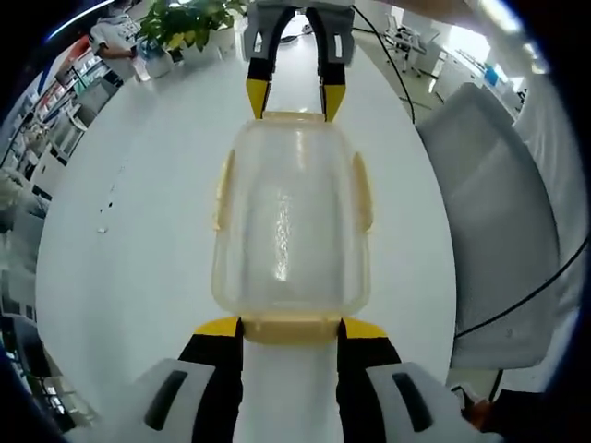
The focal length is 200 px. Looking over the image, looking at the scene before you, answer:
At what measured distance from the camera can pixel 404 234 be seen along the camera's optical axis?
22.7cm

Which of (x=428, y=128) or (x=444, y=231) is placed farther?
(x=428, y=128)

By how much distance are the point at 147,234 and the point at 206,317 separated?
0.505 feet

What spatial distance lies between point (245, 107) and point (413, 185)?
1.069 ft

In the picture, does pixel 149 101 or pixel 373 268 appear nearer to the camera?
pixel 373 268

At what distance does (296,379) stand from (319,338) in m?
0.12

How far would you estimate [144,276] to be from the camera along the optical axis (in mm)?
212

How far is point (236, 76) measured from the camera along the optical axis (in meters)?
0.37

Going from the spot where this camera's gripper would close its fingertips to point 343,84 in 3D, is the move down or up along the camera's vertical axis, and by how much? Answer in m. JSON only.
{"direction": "up", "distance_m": 0.184}

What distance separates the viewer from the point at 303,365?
0.18m

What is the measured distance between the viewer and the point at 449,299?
0.637 ft

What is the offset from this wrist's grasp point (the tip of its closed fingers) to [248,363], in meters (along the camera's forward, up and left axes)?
(0.055, -0.102, 0.047)

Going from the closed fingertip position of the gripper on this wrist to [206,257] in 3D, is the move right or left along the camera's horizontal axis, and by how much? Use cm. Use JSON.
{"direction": "left", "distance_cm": 10.3}

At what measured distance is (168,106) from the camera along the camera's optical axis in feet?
1.13

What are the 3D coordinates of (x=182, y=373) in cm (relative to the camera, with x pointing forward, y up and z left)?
(4.8, -5.3, 4.0)

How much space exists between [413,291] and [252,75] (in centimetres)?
29.7

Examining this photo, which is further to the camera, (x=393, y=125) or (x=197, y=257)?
(x=393, y=125)

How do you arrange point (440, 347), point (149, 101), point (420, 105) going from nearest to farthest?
point (440, 347), point (149, 101), point (420, 105)

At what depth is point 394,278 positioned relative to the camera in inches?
8.22

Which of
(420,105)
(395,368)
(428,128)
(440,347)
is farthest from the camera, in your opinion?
(420,105)

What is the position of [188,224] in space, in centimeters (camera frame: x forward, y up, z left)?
(23.6, 0.5, 13.9)

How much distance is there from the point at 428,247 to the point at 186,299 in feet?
1.05

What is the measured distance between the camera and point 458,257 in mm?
228

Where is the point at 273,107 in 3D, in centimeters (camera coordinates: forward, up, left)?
(31.1, 22.3, 3.5)

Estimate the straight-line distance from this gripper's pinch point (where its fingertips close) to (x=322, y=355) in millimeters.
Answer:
114

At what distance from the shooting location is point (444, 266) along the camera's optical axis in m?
0.21

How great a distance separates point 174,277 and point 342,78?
0.960ft
